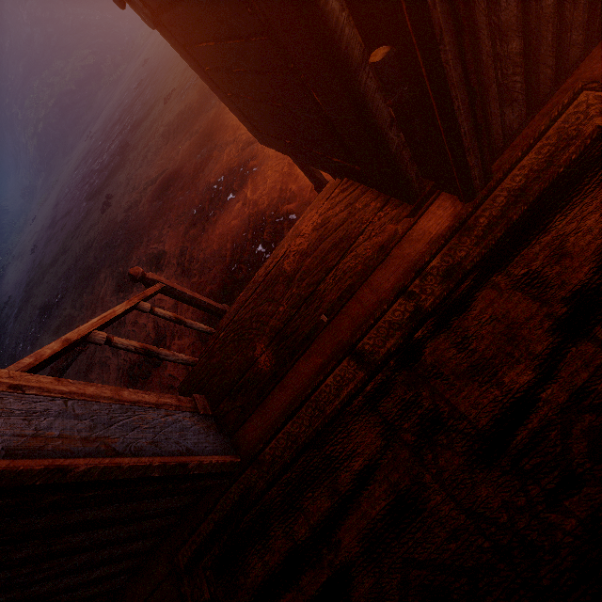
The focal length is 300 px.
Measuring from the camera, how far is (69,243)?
9633 mm

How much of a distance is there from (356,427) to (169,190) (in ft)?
20.6

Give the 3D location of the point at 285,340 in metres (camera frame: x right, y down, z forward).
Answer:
(-0.08, 0.19, 1.46)

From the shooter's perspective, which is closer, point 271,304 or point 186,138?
point 271,304

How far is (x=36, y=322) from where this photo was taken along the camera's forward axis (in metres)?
8.41

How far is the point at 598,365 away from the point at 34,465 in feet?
5.17

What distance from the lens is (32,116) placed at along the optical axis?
67.4ft

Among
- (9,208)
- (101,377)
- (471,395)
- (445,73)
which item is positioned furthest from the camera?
(9,208)

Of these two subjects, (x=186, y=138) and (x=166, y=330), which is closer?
(x=166, y=330)

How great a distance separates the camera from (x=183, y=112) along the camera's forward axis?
711cm

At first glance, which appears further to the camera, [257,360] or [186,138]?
[186,138]

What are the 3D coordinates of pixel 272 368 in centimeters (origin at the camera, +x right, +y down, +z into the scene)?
(-14, 32, 144)

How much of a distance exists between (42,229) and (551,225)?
18492 millimetres

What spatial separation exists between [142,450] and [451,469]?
1.08m

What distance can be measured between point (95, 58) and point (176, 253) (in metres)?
23.1

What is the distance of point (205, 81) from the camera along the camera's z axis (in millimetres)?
1997

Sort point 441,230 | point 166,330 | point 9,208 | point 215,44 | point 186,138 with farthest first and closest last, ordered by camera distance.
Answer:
1. point 9,208
2. point 186,138
3. point 166,330
4. point 215,44
5. point 441,230

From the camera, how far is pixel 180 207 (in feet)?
17.7

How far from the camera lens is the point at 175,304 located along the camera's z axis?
421 cm

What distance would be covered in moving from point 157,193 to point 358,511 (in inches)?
274

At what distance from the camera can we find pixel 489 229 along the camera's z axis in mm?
1113

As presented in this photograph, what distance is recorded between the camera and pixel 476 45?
87 cm

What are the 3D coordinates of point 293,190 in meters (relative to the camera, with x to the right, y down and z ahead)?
(-0.08, -1.30, 3.55)
